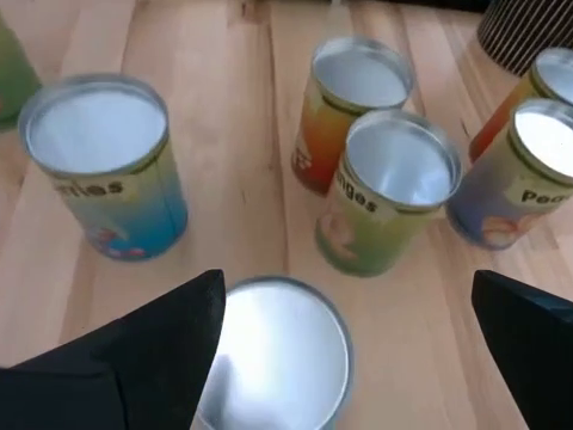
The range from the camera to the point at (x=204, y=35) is 39.3 cm.
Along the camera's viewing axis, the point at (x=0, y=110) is 29.5 cm out.
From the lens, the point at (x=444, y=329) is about 26.2 cm away.
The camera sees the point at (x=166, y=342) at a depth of 7.4 cm.
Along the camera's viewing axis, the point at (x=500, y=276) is 9.5 cm out.
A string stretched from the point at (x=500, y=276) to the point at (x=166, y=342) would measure 8.0 cm.
